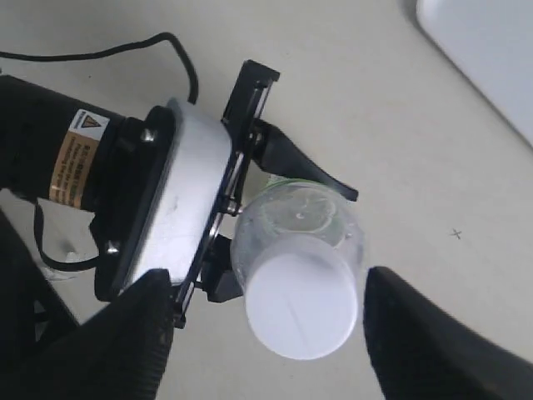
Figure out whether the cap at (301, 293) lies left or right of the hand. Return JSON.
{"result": "right"}
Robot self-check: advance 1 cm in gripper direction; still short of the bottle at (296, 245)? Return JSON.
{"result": true}
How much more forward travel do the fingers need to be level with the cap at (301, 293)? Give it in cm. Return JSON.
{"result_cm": 1.5}
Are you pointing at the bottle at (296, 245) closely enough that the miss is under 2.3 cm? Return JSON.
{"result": true}
